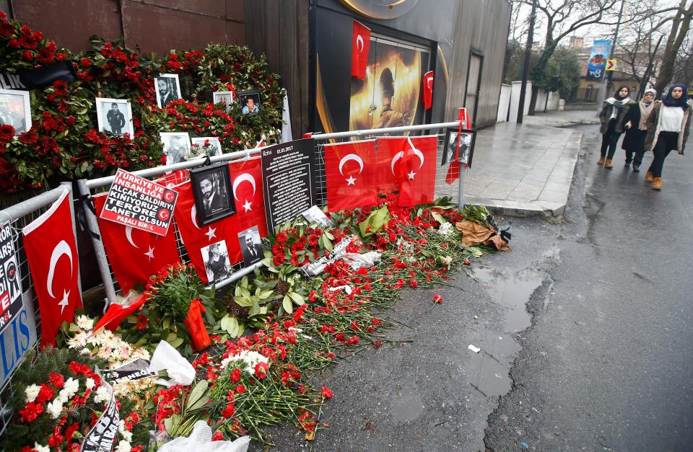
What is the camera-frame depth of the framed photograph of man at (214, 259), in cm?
354.7
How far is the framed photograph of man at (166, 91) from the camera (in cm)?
433.2
